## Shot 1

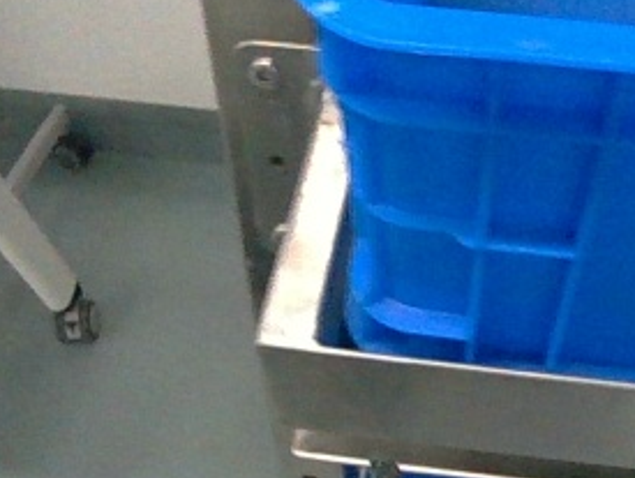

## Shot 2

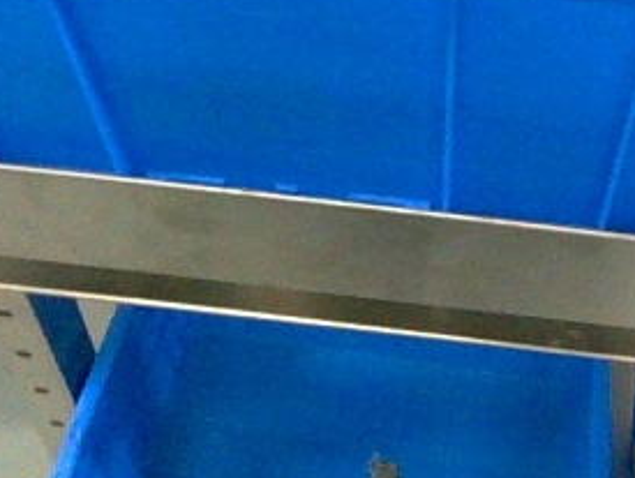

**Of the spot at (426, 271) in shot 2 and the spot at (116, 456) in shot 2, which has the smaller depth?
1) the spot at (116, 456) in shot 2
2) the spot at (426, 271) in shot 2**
2

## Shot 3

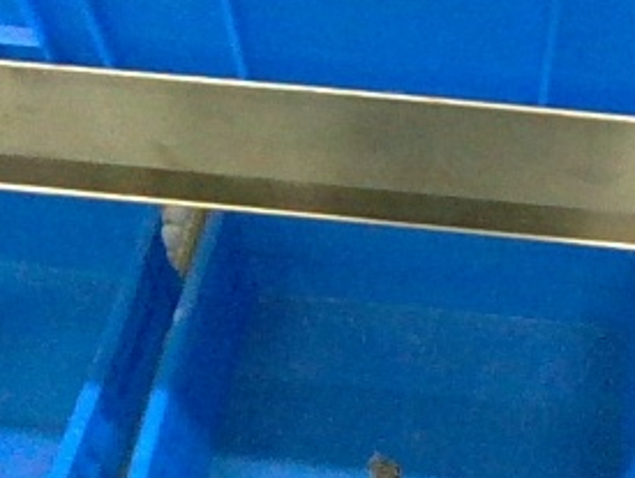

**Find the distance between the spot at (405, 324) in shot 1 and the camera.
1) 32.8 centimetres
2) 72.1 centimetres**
1

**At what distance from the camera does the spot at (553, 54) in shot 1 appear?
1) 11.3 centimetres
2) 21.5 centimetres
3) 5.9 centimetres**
2

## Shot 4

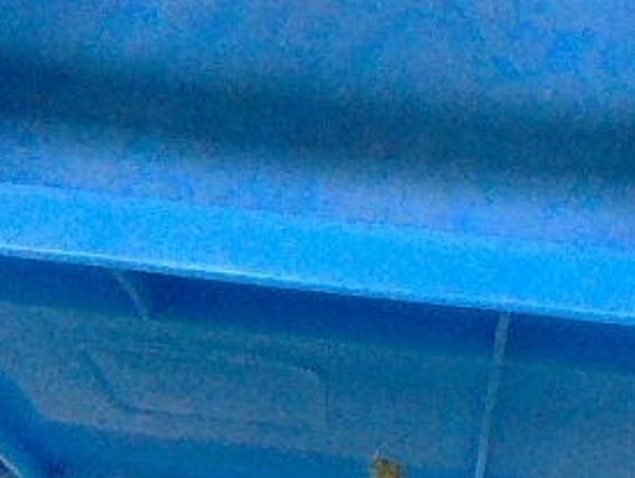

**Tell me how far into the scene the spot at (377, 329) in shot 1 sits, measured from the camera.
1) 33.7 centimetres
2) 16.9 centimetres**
1

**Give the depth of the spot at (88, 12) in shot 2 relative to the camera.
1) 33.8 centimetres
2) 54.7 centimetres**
1

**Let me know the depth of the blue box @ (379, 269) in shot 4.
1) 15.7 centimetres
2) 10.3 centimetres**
1

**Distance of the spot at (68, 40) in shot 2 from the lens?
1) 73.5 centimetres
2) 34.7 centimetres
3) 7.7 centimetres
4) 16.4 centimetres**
2

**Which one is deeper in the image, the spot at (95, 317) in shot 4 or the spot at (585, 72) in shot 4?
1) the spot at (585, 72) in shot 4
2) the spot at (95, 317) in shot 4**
1

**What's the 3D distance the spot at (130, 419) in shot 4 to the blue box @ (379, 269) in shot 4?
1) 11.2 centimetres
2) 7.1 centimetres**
1

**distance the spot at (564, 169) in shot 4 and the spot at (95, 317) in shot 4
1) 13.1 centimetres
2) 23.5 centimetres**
2

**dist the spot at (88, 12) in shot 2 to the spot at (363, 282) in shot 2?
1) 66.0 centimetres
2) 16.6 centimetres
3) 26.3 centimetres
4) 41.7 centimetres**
2

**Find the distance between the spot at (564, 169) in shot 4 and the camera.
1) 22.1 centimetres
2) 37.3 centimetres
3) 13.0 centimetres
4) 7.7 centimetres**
2

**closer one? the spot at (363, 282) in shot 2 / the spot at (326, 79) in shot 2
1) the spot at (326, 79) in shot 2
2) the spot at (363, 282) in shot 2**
1

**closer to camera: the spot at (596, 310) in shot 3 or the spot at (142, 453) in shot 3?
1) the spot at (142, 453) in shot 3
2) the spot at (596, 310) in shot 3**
1

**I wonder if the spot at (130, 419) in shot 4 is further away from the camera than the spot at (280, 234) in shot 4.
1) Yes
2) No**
1

